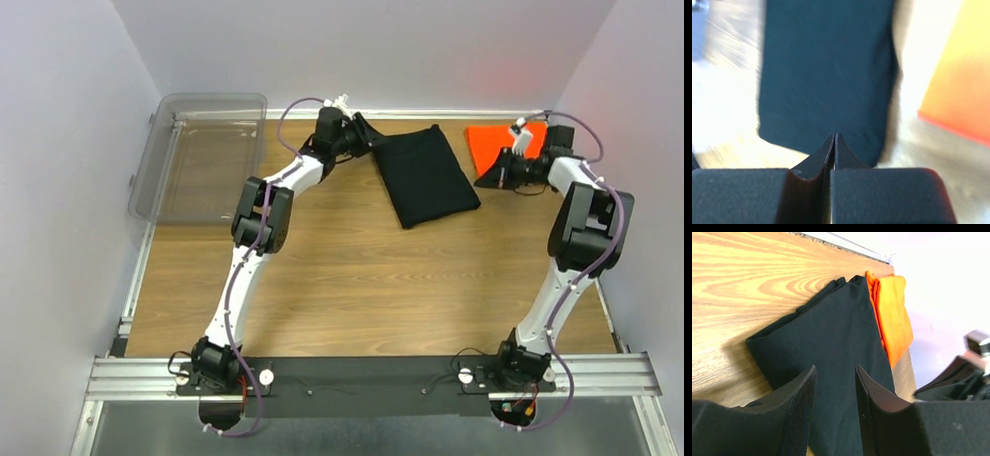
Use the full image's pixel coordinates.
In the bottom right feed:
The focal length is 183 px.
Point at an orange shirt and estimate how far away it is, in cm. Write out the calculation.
Pixel: (893, 315)
Edges: (885, 276), (900, 358)
Span in the image = sqrt((900 - 885)^2 + (358 - 276)^2) = 83 px
Real span ≈ 20.2 cm
Distance from the camera = focal length * real span / span in the image = 183 * 20.2 / 83 = 44.5 cm
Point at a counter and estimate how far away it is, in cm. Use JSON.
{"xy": [748, 270], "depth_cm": 16.6}
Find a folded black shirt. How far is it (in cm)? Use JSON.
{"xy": [831, 321], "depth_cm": 25.6}
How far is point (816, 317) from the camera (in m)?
0.233
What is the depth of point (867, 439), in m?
0.073
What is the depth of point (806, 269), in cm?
23.1
